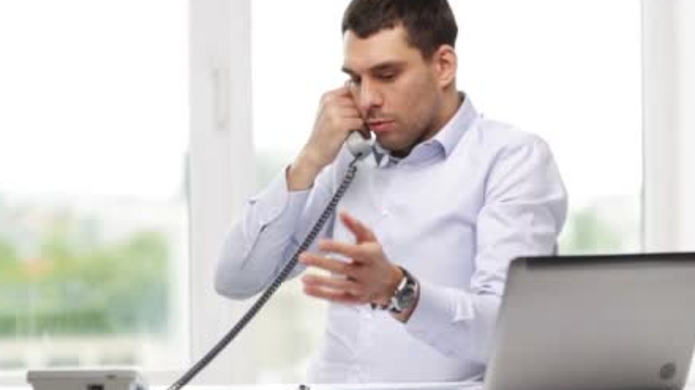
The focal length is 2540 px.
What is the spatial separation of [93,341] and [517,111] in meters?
1.20

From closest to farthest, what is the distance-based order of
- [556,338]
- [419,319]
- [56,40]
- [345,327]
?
[556,338] < [419,319] < [345,327] < [56,40]

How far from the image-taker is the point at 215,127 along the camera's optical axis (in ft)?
20.0

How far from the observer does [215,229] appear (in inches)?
240

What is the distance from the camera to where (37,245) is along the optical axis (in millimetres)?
6125

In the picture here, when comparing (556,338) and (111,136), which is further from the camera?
(111,136)

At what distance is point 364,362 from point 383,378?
0.06 m

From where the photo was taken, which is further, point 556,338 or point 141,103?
point 141,103

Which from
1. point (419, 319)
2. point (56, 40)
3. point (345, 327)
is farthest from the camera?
point (56, 40)

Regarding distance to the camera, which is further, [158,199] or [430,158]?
[158,199]

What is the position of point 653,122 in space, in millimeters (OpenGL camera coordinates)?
(776, 184, -6445)

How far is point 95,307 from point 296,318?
0.49 m

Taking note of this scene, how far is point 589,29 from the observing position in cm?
646

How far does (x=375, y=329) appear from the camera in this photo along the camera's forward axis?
4.64 m

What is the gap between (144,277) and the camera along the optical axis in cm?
620

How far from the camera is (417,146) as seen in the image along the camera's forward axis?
15.7 ft

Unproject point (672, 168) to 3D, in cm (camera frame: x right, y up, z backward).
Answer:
(82, 7, -644)

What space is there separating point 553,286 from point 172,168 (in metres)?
3.08

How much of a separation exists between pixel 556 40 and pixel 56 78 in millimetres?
1274

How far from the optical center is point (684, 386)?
145 inches

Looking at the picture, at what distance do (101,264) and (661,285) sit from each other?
10.00 feet

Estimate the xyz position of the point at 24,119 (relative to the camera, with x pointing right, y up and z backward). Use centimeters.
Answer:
(-77, 18, -610)

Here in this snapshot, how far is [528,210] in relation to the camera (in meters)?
4.56
